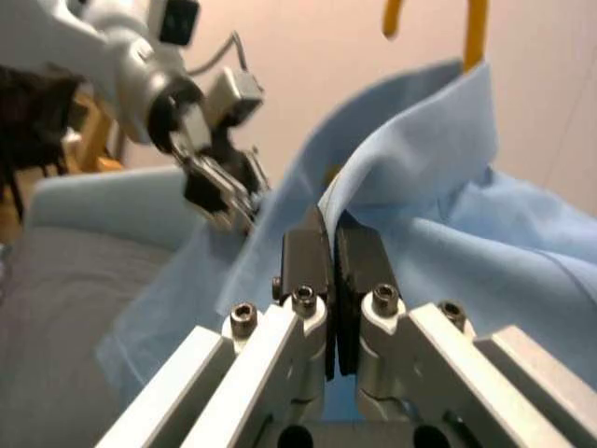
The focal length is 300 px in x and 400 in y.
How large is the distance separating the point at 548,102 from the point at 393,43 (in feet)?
1.289

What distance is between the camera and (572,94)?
54.9 centimetres

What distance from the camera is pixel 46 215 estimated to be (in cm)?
99.0

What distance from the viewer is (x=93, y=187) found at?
1.040 meters

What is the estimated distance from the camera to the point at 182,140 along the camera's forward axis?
34.7 cm

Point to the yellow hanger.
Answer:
[476,32]

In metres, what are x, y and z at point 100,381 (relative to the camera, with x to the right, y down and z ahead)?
(-0.386, 0.228, 0.594)

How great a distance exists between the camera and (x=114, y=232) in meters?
1.053

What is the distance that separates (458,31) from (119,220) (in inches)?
43.52

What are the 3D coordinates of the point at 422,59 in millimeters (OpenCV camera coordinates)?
(321, -320, 765)

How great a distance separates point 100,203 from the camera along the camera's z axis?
103.9 cm

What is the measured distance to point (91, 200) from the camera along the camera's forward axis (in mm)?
1032

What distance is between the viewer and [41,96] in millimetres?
1372
